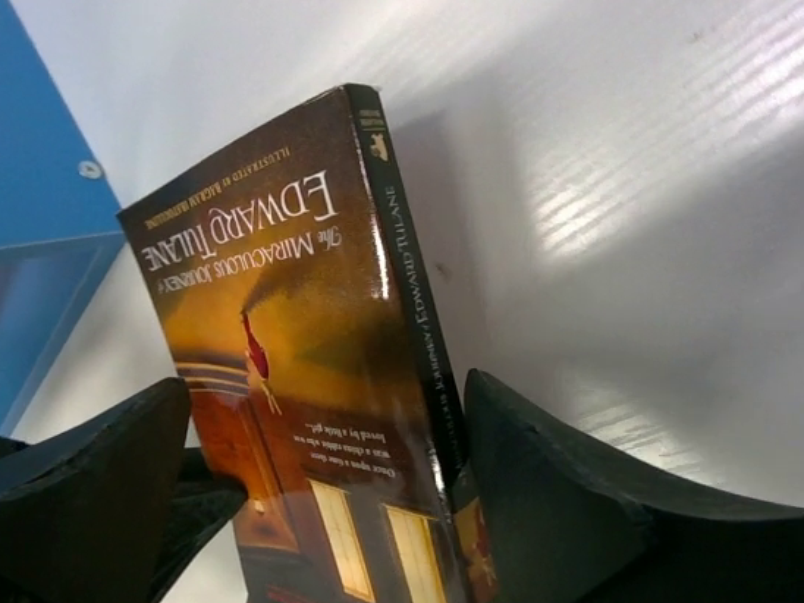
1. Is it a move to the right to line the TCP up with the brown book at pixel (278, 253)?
no
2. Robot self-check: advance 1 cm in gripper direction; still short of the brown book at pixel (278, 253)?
yes
